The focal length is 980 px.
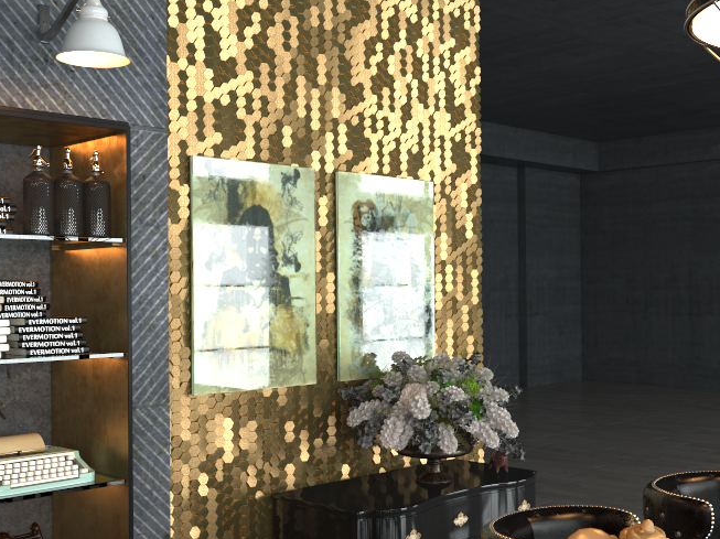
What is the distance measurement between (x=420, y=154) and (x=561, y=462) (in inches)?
195

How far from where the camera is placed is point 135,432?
394 cm

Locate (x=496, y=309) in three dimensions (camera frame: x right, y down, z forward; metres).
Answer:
(2.32, 0.67, 16.46)

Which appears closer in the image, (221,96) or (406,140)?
(221,96)

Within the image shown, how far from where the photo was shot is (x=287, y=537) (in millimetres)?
4600

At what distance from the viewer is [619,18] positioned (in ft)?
30.9

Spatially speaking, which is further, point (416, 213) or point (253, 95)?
point (416, 213)

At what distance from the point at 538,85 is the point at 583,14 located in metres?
3.24

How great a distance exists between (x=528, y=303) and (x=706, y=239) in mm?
3163

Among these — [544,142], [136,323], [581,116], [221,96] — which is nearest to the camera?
[136,323]

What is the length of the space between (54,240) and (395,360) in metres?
1.92

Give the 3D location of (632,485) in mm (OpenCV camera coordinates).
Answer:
(2335, 1855, 8226)

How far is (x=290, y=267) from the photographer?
479 centimetres

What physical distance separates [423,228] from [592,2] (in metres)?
4.52

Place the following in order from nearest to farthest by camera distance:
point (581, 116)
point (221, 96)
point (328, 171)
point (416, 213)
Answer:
point (221, 96) < point (328, 171) < point (416, 213) < point (581, 116)

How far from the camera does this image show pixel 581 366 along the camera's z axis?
58.5 feet

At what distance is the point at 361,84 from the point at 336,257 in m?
0.94

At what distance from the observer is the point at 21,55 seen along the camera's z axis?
3673mm

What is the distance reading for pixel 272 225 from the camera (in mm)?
4723

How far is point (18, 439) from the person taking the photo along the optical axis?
159 inches

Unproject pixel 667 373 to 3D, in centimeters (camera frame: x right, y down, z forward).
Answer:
(530, 179, 1652)

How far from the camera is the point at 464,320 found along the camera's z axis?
224 inches

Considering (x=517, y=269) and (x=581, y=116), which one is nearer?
(x=581, y=116)
